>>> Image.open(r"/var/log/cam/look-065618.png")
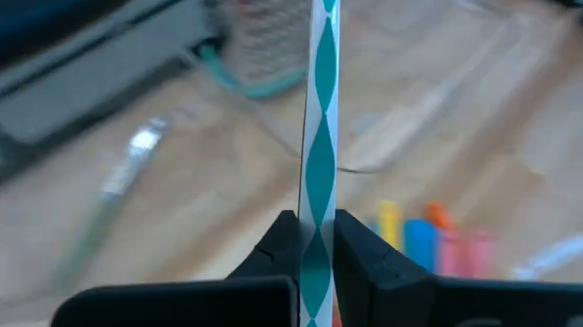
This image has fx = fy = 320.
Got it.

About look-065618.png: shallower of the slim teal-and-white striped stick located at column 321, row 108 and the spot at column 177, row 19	slim teal-and-white striped stick located at column 321, row 108
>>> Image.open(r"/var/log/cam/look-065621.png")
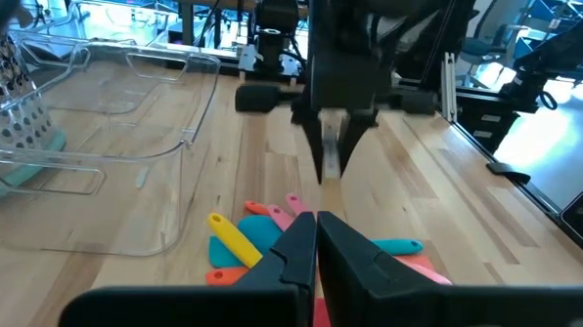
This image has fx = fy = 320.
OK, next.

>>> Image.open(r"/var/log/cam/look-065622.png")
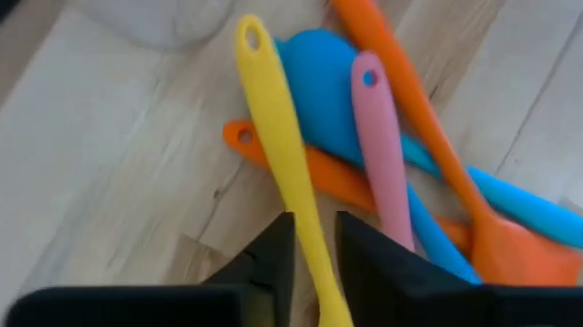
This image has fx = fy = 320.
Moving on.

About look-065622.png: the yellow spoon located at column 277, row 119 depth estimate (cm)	12.8
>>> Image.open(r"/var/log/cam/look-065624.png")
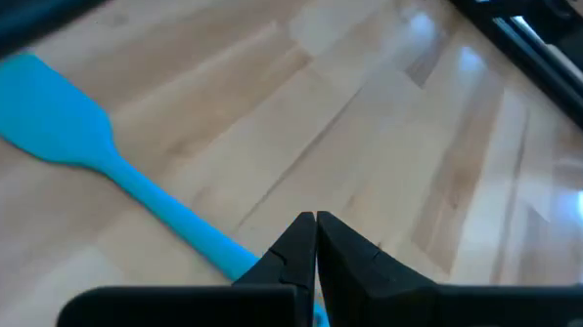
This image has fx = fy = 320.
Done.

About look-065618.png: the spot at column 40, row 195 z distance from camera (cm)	33.9
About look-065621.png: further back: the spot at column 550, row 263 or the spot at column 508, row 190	spot at column 508, row 190
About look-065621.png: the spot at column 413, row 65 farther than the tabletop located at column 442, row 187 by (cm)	31.2
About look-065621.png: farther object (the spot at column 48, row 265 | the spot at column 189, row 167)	spot at column 189, row 167
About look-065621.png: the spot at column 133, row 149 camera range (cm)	39.2
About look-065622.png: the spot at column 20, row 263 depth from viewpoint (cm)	13.3
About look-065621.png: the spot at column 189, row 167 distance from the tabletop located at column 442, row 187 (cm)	33.0
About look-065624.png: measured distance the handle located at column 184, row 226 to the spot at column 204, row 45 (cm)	12.6
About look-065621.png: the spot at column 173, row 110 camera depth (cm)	49.7
